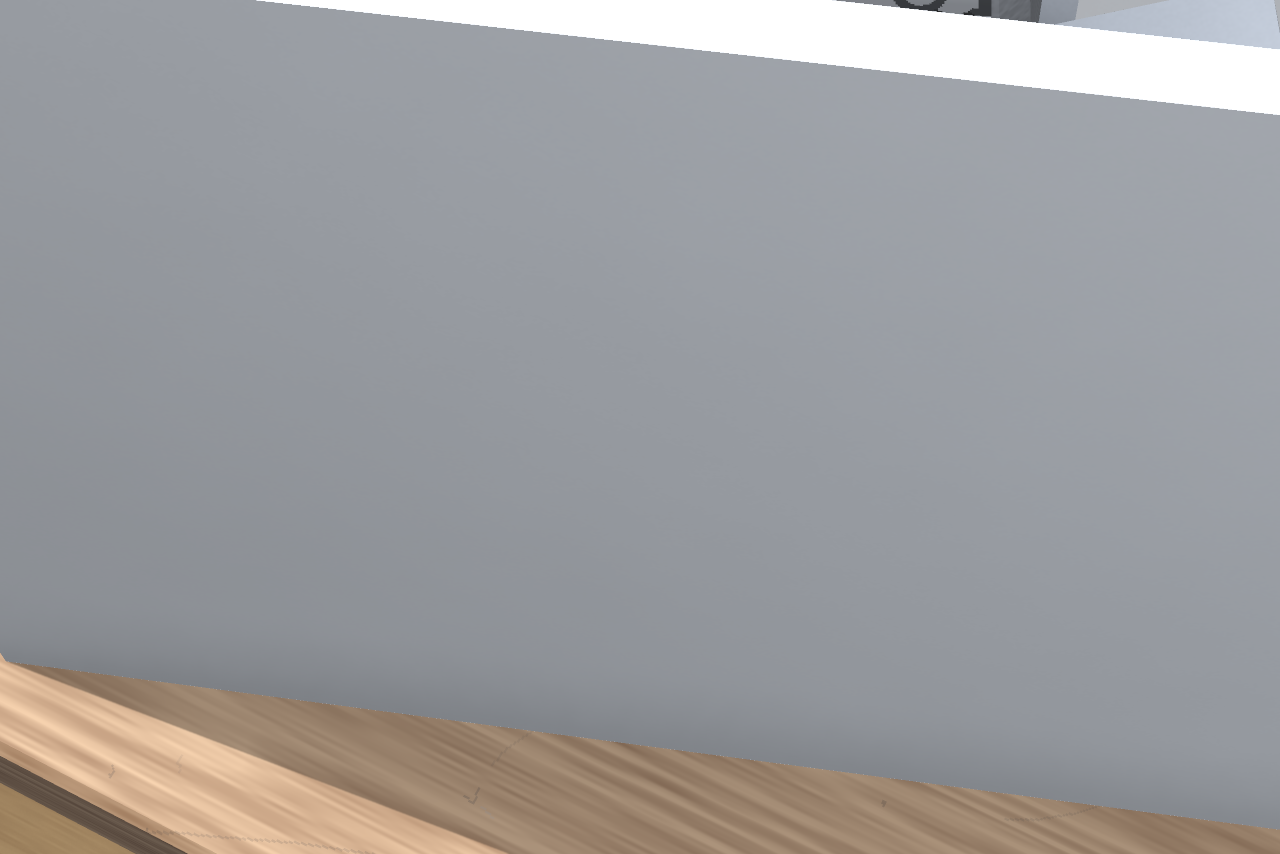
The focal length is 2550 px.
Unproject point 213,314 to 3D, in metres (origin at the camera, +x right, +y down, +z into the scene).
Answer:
(-0.055, -0.014, 0.327)

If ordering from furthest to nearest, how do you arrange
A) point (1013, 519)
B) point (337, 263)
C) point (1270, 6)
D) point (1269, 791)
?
point (1269, 791), point (1270, 6), point (1013, 519), point (337, 263)

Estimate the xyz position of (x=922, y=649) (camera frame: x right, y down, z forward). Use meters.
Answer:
(0.044, 0.035, 0.396)

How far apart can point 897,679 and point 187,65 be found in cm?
18.0

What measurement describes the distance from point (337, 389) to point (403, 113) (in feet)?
0.238

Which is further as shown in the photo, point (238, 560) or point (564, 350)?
point (238, 560)

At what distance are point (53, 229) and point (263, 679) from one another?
0.516 feet

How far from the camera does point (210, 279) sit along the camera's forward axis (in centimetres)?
31.8

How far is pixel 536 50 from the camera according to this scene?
0.262 meters

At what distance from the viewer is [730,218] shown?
0.942 ft

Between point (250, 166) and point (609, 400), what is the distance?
64 mm

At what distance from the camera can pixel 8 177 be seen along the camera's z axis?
30.2 cm

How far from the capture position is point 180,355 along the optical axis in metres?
0.339

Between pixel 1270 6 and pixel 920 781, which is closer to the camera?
pixel 1270 6

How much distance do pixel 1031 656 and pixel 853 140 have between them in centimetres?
14.4

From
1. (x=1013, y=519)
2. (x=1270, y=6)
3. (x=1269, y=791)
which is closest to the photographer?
(x=1013, y=519)

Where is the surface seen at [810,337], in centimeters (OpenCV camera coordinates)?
(2.1, -1.1, 31.0)

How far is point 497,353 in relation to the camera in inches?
12.81

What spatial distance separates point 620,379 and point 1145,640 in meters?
0.102

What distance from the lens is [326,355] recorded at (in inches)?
13.11

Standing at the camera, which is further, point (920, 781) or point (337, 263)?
point (920, 781)

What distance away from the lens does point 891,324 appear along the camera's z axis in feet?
0.997

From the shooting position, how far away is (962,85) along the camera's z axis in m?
0.257
